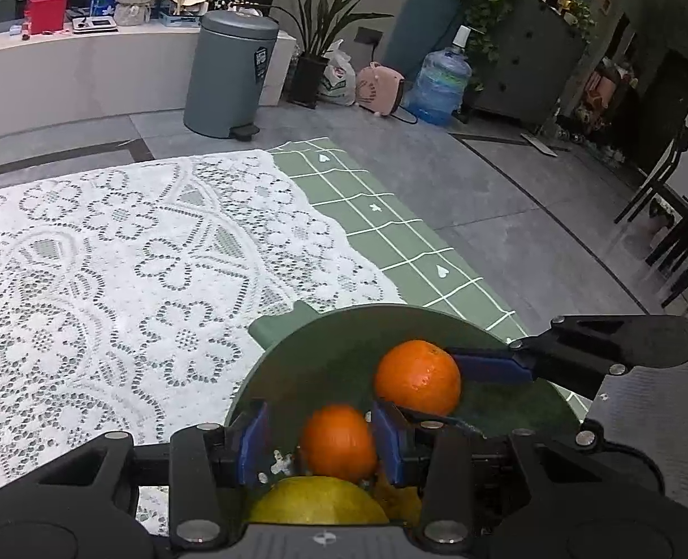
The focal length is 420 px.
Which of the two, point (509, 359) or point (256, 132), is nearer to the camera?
point (509, 359)

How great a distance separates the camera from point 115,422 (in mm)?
199

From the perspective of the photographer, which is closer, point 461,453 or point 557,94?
point 461,453

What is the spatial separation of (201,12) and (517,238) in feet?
4.742

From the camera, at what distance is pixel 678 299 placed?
195.8 centimetres

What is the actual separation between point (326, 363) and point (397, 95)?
6.330 ft

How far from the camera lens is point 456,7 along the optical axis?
6.648 feet

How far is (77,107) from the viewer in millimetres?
1103

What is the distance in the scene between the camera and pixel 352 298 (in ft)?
1.100

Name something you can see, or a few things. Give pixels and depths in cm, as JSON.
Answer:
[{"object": "yellow-green pear-like fruit", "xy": [319, 500], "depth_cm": 15.2}, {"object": "round dark green bowl", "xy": [299, 349], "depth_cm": 18.7}, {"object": "small round orange tangerine", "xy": [337, 442], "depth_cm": 19.7}]

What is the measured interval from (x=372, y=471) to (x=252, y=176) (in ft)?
1.038

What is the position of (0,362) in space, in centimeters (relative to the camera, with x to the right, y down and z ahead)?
(-21.0, 4.7, 19.1)

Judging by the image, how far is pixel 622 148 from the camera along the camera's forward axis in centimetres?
444.9

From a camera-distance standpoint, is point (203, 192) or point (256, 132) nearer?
point (203, 192)

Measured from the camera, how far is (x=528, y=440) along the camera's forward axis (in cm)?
9.0

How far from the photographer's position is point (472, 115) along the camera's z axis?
2638 mm

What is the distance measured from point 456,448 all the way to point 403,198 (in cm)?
136.1

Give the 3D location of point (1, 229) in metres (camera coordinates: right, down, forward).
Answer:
(-0.277, -0.046, 0.258)
